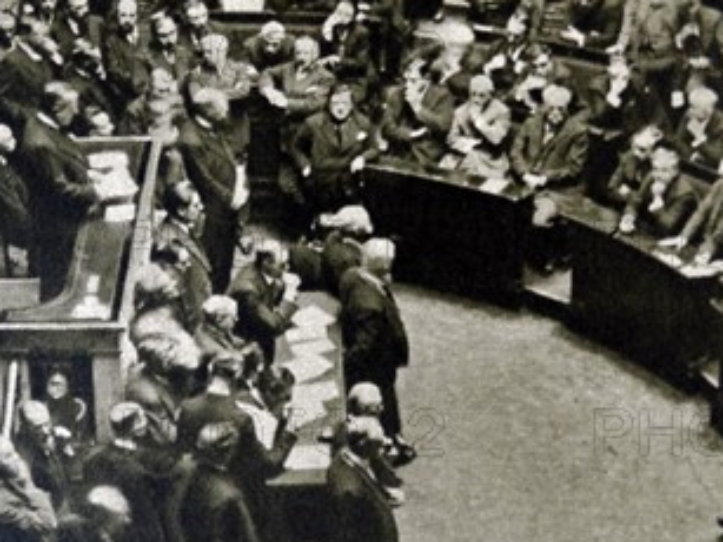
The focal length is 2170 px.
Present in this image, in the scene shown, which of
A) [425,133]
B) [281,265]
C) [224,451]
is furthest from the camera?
[425,133]

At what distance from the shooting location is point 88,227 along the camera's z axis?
14.5 meters

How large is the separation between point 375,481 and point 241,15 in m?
7.81

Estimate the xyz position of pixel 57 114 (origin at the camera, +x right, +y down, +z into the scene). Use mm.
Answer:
(-2075, -1070, 14798)

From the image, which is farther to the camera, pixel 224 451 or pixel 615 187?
pixel 615 187

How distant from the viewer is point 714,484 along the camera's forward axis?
15.3 metres

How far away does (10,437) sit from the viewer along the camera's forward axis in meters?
12.5

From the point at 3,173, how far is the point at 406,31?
209 inches

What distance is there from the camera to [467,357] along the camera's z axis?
667 inches

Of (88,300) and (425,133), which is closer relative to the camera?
(88,300)

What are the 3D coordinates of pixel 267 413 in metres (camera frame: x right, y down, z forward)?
(-0.59, 0.90, 13.64)

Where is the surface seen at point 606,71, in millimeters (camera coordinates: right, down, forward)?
(2096, -1703, 18560)

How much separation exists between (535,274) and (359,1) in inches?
127

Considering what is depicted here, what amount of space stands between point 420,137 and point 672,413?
10.6ft

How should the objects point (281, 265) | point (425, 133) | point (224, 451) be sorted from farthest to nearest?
point (425, 133), point (281, 265), point (224, 451)

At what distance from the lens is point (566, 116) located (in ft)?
57.8

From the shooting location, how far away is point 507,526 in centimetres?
1479

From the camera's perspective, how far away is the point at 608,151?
17.8m

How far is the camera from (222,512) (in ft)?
39.8

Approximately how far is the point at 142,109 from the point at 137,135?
0.45 metres

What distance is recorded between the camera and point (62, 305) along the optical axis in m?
12.7

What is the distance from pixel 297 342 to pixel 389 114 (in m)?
3.42

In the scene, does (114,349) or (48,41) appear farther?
(48,41)
